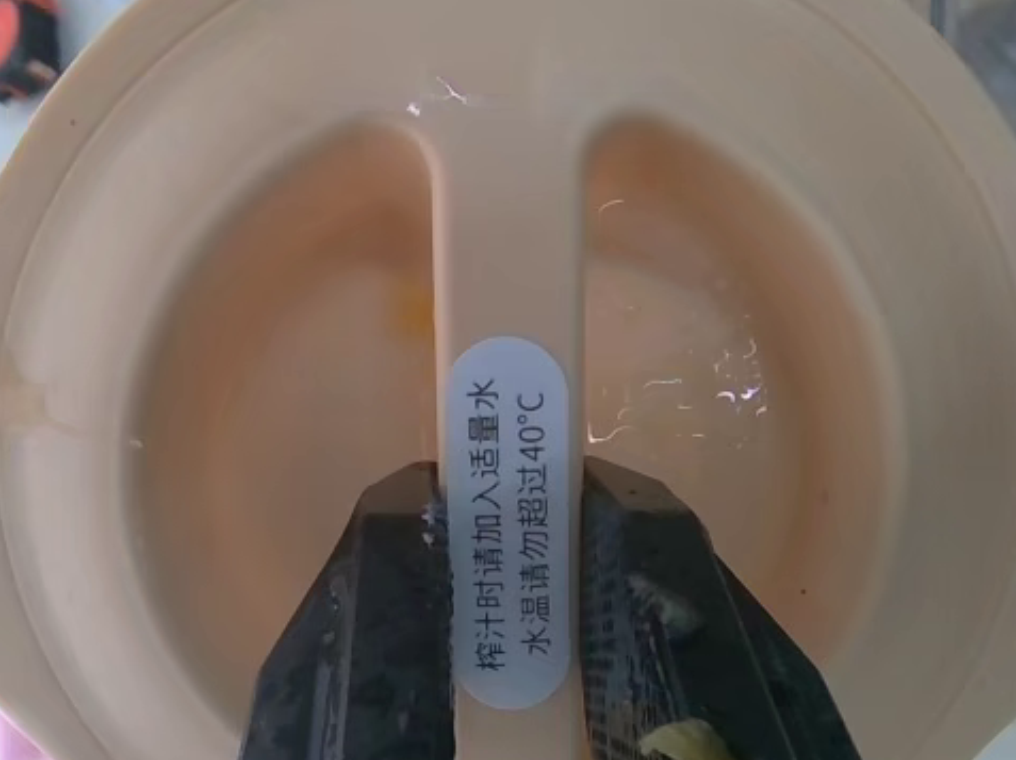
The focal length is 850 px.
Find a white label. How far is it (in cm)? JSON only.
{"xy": [508, 433], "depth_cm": 8.8}
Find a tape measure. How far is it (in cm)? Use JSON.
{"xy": [28, 39], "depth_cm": 47.7}
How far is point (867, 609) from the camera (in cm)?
9.9
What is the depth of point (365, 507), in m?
0.084
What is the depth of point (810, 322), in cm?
10.3
